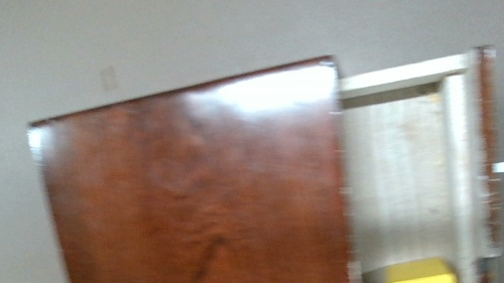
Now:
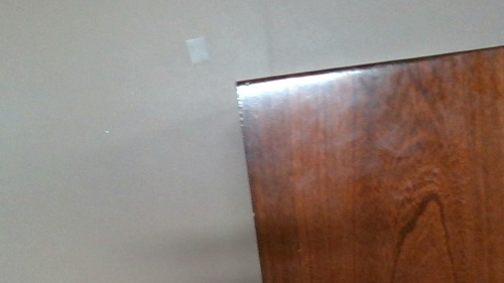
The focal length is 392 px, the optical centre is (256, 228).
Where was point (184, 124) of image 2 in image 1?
hidden
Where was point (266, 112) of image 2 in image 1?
[56, 151]
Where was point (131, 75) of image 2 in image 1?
[58, 107]
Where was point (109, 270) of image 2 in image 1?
out of view
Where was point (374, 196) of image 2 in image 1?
[161, 237]
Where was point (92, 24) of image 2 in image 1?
[26, 64]
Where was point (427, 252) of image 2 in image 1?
out of view
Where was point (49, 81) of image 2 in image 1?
[0, 116]
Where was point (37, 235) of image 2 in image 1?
[1, 250]
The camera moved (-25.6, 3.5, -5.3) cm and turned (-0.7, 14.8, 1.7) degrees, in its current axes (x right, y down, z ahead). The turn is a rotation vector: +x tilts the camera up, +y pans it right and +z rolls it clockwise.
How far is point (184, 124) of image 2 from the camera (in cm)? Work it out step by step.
Match in image 1: hidden, so can't triangulate
Depth by eye ≈ 53.1 cm
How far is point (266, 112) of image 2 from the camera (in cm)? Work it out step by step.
Match in image 1: (56, 151)
Lens distortion: small
With the camera's turn undone = (56, 151) rotated by (0.7, -14.8, -1.7) degrees = (-99, 139)
Parallax in x = -99 − 266 = -365 px
Pixels from centre = -99 − 256 = -355 px
Depth = (focal length × move right − pixels from centre × move ahead) ÷ parallax = (392 × (-25.6) − (-355) × (-5.3)) ÷ (-365) = (-10035.2 − 1881.5) ÷ (-365) = -11916.7 ÷ (-365) = 32.6 cm
